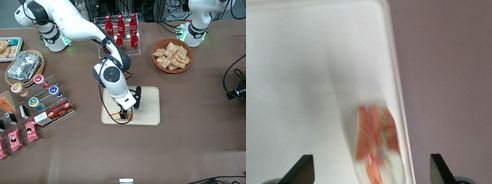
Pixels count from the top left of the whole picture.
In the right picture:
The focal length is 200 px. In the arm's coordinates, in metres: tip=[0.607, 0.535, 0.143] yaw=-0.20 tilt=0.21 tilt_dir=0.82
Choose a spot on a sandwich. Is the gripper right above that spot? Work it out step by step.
Sandwich: pixel (376, 157)
Spot straight below the gripper: (370, 131)
Offset right in the image ≈ 0.007 m
Offset up in the image ≈ -0.035 m
Image right, in the arm's axes = (cos(yaw), sin(yaw)) = (cos(-0.20), sin(-0.20)) = (0.980, -0.199)
Image up, in the arm's axes = (-sin(yaw), cos(yaw)) = (0.199, 0.980)
Move = offset right × image right + offset up × image up = 0.007 × (0.980, -0.199) + (-0.035) × (0.199, 0.980) = (0.000, -0.036) m
New position = tip + move = (0.607, 0.535) + (0.000, -0.036) = (0.607, 0.499) m
Length of the move = √(0.000² + (-0.036)²) = 0.036 m
Lined up (within 0.02 m)? 0.036 ≥ 0.02, so no
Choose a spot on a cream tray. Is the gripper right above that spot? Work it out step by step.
Cream tray: pixel (281, 66)
Spot straight below the gripper: (370, 131)
Offset right in the image ≈ -0.130 m
Offset up in the image ≈ 0.094 m
Image right, in the arm's axes = (cos(yaw), sin(yaw)) = (cos(-0.20), sin(-0.20)) = (0.980, -0.199)
Image up, in the arm's axes = (-sin(yaw), cos(yaw)) = (0.199, 0.980)
Move = offset right × image right + offset up × image up = -0.130 × (0.980, -0.199) + 0.094 × (0.199, 0.980) = (-0.109, 0.118) m
New position = tip + move = (0.607, 0.535) + (-0.109, 0.118) = (0.498, 0.653) m
Length of the move = √((-0.109)² + 0.118²) = 0.161 m
Lined up (within 0.02 m)? 0.161 ≥ 0.02, so no
